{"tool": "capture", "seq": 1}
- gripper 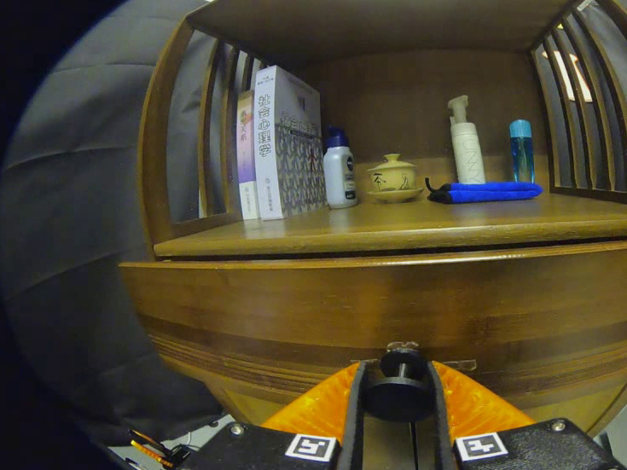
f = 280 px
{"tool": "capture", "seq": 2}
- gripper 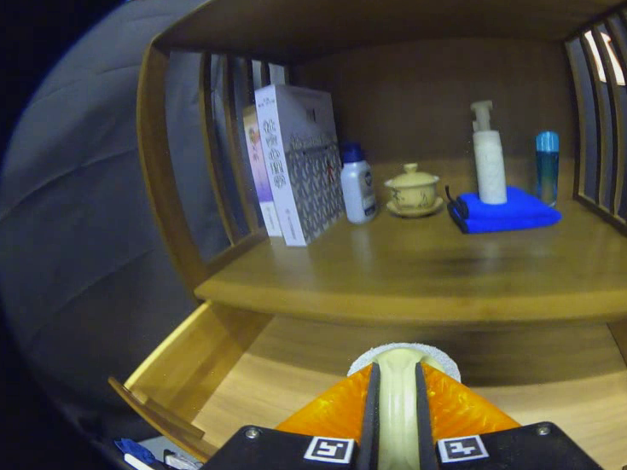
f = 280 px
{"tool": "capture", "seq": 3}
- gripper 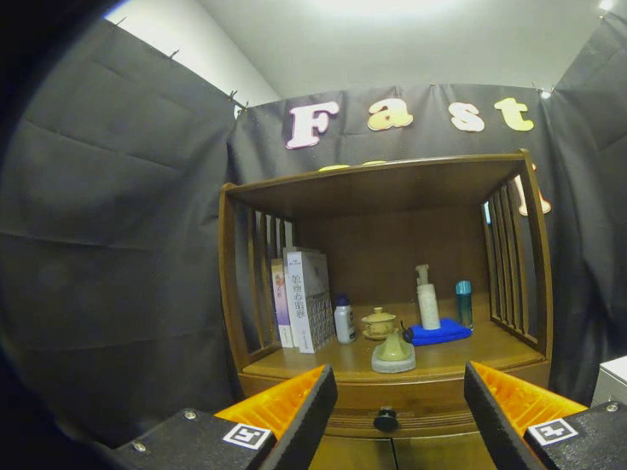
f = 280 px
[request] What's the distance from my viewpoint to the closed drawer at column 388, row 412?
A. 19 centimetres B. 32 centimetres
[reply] B.
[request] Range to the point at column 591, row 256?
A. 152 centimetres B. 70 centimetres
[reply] B.
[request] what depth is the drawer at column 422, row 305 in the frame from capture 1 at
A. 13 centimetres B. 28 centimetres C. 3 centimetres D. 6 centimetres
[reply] A.
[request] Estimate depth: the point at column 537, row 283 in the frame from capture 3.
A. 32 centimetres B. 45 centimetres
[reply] A.
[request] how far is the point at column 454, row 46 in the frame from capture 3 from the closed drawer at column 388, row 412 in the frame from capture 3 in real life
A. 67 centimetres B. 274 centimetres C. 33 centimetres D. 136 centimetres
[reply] B.
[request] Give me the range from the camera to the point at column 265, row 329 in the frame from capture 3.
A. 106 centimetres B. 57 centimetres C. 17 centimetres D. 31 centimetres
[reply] B.
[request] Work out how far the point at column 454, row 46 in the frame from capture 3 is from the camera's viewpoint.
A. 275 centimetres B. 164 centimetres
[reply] B.
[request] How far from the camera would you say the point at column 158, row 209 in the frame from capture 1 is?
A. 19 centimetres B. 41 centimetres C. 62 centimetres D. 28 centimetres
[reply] D.
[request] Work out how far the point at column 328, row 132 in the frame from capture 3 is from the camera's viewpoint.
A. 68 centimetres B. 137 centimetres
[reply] B.
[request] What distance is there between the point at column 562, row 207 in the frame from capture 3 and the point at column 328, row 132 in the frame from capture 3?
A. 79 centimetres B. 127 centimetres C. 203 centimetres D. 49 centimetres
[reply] B.
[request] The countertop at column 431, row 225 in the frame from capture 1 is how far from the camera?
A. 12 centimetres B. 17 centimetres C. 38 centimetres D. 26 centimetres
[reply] B.
